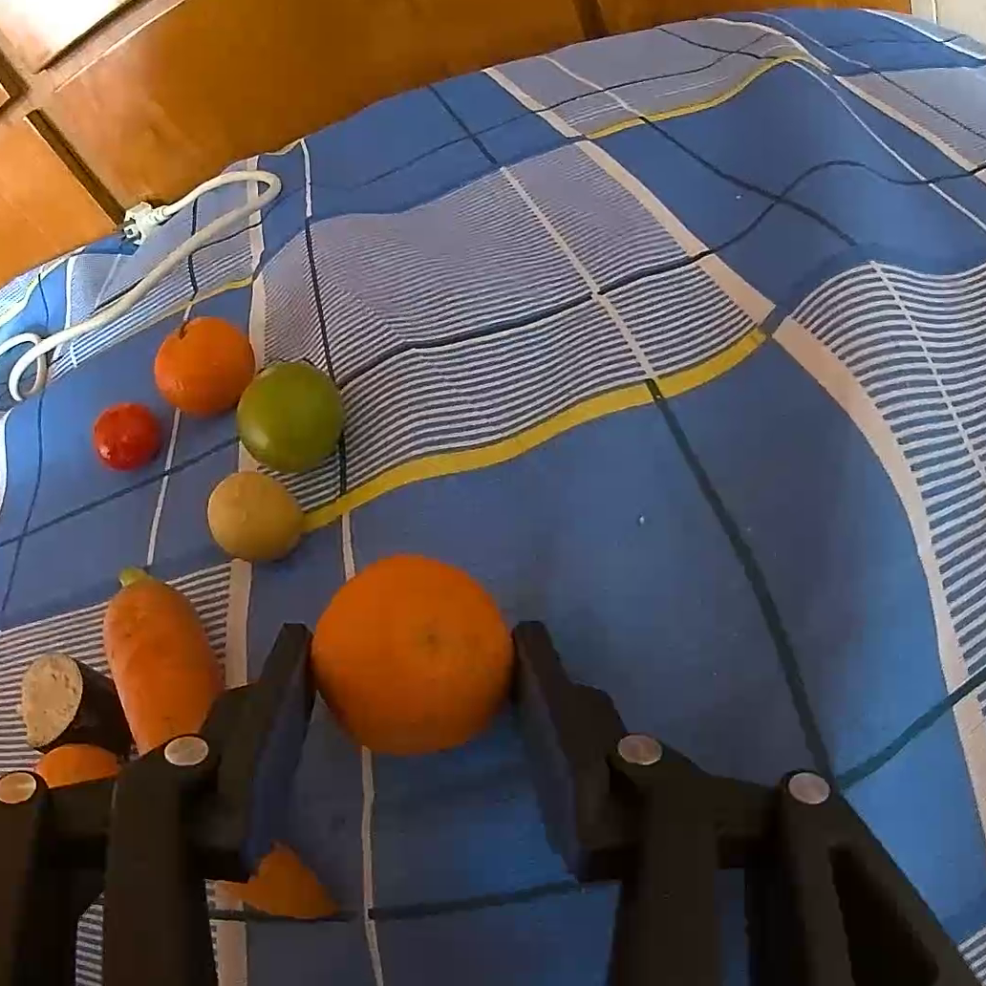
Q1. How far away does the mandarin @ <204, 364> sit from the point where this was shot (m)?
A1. 0.203 m

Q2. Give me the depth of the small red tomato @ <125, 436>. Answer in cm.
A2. 21.3 cm

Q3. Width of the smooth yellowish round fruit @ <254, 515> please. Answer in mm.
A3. 29 mm

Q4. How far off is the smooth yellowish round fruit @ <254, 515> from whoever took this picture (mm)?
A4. 159 mm

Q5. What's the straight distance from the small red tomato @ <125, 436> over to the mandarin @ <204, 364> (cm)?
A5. 4.6 cm

